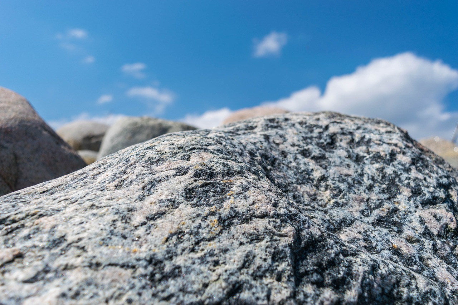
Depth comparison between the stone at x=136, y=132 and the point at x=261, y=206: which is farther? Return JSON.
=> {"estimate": "stone at x=136, y=132"}
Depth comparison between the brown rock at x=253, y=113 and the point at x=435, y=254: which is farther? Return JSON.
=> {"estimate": "brown rock at x=253, y=113"}
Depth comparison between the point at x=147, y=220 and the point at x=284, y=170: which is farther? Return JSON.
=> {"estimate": "point at x=284, y=170"}
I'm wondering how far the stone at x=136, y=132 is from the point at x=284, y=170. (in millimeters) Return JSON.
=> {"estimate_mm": 1444}
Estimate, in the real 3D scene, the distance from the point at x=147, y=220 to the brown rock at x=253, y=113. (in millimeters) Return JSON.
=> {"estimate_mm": 1713}
